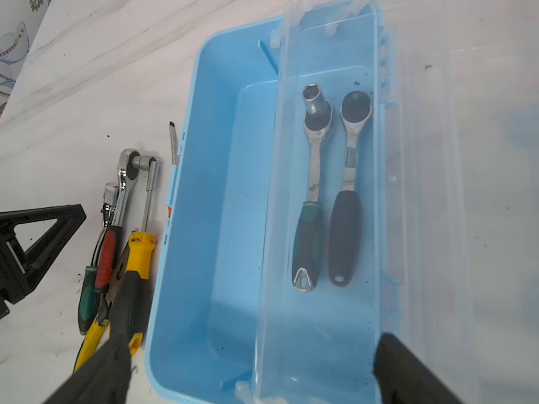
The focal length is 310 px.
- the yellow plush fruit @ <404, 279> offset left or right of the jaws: yellow plush fruit not visible
- dark-handled ratchet (x, y): <346, 185>
- can see the green-handled ratchet: yes
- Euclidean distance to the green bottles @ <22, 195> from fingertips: no green bottles in view
